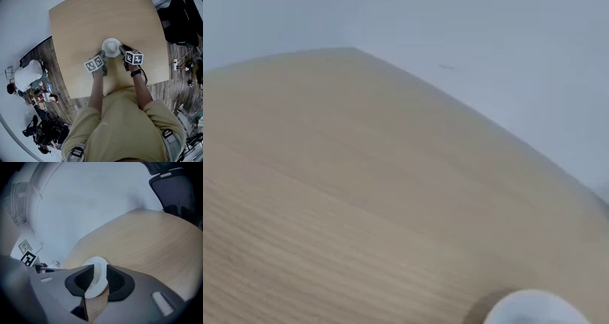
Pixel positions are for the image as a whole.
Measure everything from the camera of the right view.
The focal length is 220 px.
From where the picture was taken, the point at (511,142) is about 53 cm away.
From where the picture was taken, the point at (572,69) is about 48 cm away.
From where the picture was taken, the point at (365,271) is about 15 cm away.
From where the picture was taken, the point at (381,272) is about 15 cm away.
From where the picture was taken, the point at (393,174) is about 25 cm away.
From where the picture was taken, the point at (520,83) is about 54 cm away.
